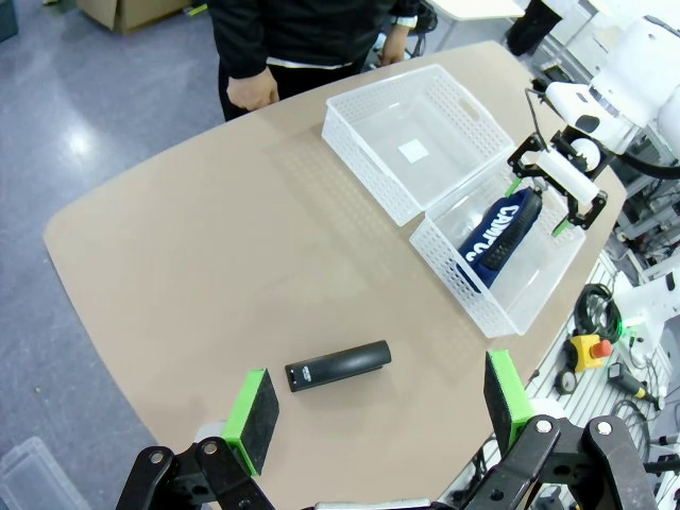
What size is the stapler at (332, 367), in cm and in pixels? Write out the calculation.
Actual size ≈ 11.9 cm
Edge pixels: (288, 379), (390, 352)
Size in pixels = √((390 − 288)² + (379 − 352)²) = 106 px
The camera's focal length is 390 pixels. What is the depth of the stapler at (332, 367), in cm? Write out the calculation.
Depth = focal length × actual size ÷ size in pixels = 390 × 11.9 ÷ 106 = 43.8 cm
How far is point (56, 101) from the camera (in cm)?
140.3
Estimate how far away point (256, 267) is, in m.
0.475
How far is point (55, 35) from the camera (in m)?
1.539
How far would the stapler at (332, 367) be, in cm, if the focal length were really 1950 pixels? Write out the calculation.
Depth = focal length × actual size ÷ size in pixels = 1950 × 11.9 ÷ 106 = 218.9 cm
